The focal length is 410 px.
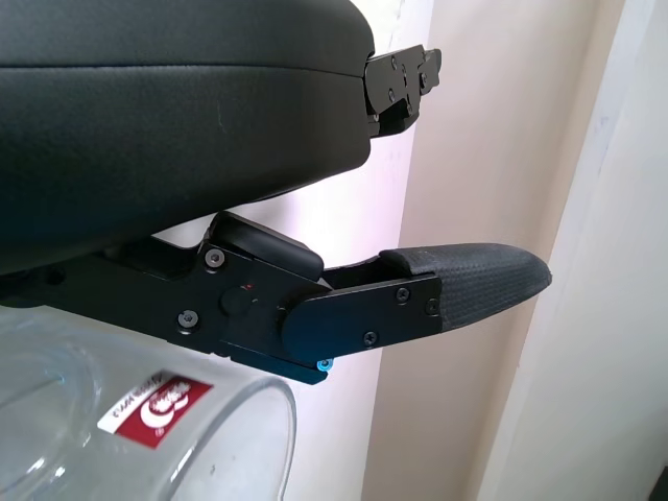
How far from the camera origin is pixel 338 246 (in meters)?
0.354

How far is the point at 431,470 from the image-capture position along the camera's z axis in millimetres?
778

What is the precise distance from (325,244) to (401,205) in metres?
0.300

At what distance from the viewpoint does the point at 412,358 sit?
2.338 feet

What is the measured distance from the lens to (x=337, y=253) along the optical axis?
1.161ft

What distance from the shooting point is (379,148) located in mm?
434

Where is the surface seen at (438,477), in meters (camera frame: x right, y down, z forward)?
(0.202, 0.442, 0.779)

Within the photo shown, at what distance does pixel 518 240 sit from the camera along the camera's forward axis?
23.25 inches

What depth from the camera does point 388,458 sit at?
787 millimetres

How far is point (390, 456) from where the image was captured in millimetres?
785

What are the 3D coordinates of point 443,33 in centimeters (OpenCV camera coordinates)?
(14.5, -28.1, 53.7)

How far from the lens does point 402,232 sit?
0.633 metres

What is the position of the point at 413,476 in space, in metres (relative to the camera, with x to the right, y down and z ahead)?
(0.157, 0.447, 0.791)
